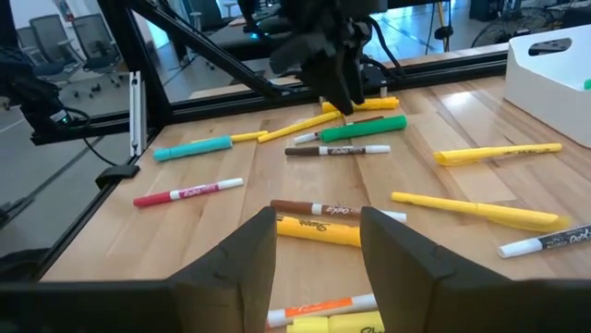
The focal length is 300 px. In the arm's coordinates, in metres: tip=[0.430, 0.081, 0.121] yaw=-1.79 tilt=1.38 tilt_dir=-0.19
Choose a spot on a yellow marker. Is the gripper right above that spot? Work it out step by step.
Yellow marker: at (522, 218)
Going straight down, the gripper lands: below the picture
Offset right in the picture ≈ 0.163 m
Offset up in the picture ≈ 0.105 m
Picture right, in the arm's axes = (cos(yaw), sin(yaw)) = (cos(-1.79), sin(-1.79)) = (-0.217, -0.976)
Picture up, in the arm's axes = (-sin(yaw), cos(yaw)) = (0.976, -0.217)
Move = offset right × picture right + offset up × picture up = 0.163 × (-0.217, -0.976) + 0.105 × (0.976, -0.217) = (0.067, -0.182) m
Target = tip + move = (0.430, 0.081) + (0.067, -0.182) = (0.497, -0.101) m
Length of the move = √(0.067² + (-0.182)²) = 0.194 m
Lined up (within 0.02 m)? 0.194 ≥ 0.02, so no
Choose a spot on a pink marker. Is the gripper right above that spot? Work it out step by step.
Pink marker: at (164, 197)
Going straight down, the gripper lands: below the picture
Offset right in the picture ≈ -0.187 m
Offset up in the picture ≈ 0.206 m
Picture right, in the arm's axes = (cos(yaw), sin(yaw)) = (cos(-1.79), sin(-1.79)) = (-0.217, -0.976)
Picture up, in the arm's axes = (-sin(yaw), cos(yaw)) = (0.976, -0.217)
Move = offset right × picture right + offset up × picture up = -0.187 × (-0.217, -0.976) + 0.206 × (0.976, -0.217) = (0.242, 0.138) m
Target = tip + move = (0.430, 0.081) + (0.242, 0.138) = (0.672, 0.219) m
Length of the move = √(0.242² + 0.138²) = 0.279 m
Lined up (within 0.02 m)? 0.279 ≥ 0.02, so no
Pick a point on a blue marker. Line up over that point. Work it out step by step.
Blue marker: at (218, 143)
Going straight down, the gripper lands: below the picture
Offset right in the picture ≈ -0.142 m
Offset up in the picture ≈ 0.318 m
Picture right, in the arm's axes = (cos(yaw), sin(yaw)) = (cos(-1.79), sin(-1.79)) = (-0.217, -0.976)
Picture up, in the arm's axes = (-sin(yaw), cos(yaw)) = (0.976, -0.217)
Move = offset right × picture right + offset up × picture up = -0.142 × (-0.217, -0.976) + 0.318 × (0.976, -0.217) = (0.341, 0.070) m
Target = tip + move = (0.430, 0.081) + (0.341, 0.070) = (0.771, 0.151) m
Length of the move = √(0.341² + 0.070²) = 0.348 m
Lined up before the move (within 0.02 m)? 0.348 ≥ 0.02, so no
